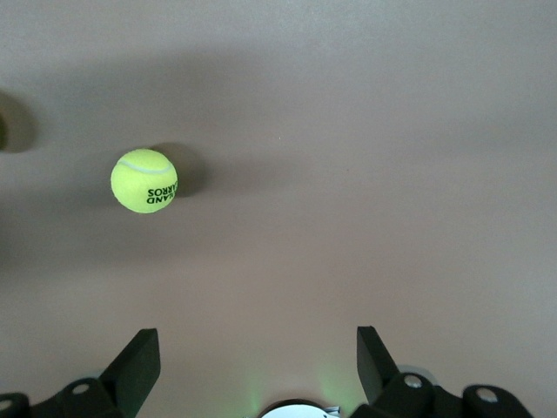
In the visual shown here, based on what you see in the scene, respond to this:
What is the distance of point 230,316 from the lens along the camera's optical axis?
20.21 inches

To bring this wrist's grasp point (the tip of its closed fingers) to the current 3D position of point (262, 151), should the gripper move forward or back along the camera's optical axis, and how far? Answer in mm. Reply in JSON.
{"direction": "forward", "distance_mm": 230}

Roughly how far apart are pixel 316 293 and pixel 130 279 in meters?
0.267

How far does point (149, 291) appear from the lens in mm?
479

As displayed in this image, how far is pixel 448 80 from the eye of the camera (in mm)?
370

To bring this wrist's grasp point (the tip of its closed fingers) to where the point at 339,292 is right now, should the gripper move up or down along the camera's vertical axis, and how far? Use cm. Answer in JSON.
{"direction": "down", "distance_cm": 6.3}

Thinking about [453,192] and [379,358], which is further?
[453,192]

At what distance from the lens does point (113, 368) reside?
0.379 feet

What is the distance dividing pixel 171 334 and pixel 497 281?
515 mm

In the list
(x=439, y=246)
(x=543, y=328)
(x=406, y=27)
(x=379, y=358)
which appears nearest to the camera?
(x=379, y=358)

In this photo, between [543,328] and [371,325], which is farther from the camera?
[543,328]

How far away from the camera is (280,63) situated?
34.9cm

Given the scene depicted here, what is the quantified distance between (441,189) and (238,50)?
0.301 meters

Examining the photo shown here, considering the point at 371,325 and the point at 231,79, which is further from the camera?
the point at 371,325

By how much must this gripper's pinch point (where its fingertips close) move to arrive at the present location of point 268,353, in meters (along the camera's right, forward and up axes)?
(-0.009, 0.395, -0.178)

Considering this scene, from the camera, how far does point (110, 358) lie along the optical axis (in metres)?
0.538

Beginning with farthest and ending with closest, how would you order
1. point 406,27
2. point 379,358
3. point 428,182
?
point 428,182, point 406,27, point 379,358

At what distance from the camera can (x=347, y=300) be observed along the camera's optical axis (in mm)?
515

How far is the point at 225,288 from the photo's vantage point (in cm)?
48.7

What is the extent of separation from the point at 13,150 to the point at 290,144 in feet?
1.018

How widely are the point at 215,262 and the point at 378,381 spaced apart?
0.369m

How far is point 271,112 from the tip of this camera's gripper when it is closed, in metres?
0.268

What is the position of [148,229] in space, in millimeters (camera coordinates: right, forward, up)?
(-170, 432, -24)

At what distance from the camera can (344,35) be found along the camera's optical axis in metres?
0.341

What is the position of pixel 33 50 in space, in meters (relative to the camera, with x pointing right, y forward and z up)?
(-0.243, 0.328, 0.157)

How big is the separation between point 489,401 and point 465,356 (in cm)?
61.7

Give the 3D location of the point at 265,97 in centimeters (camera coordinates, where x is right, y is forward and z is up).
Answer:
(-1.6, 36.5, 12.2)
